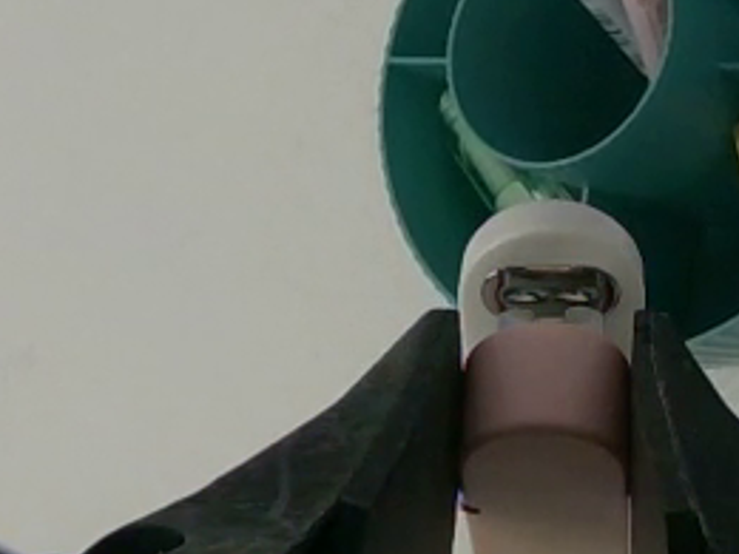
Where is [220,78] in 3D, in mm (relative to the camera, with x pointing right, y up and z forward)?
(-65, 89, 515)

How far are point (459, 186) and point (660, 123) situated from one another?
9.1 centimetres

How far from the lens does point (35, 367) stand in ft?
1.893

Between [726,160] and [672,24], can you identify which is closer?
[672,24]

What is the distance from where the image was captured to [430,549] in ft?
0.379

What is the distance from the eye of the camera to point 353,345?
17.45 inches

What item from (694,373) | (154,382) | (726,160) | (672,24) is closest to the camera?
(694,373)

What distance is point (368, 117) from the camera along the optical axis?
1.482 ft

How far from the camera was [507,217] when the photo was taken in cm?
15.5

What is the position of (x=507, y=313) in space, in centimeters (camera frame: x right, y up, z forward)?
(1.8, -0.5, 14.9)

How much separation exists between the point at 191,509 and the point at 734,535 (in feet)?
0.131

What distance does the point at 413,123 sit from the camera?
32.0 cm

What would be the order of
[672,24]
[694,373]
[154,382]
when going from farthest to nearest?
[154,382] → [672,24] → [694,373]

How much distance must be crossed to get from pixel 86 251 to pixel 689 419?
0.490 metres

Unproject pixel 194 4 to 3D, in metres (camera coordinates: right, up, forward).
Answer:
(-0.079, 0.127, 0.533)

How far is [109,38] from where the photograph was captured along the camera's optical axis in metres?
0.573

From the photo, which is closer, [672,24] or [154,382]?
[672,24]

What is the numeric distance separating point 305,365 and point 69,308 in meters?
0.158

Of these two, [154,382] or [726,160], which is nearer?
[726,160]

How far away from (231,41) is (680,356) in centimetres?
42.0

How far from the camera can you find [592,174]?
25.4 centimetres

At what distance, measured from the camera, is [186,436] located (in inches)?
19.71

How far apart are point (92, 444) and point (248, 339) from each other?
10.6 cm
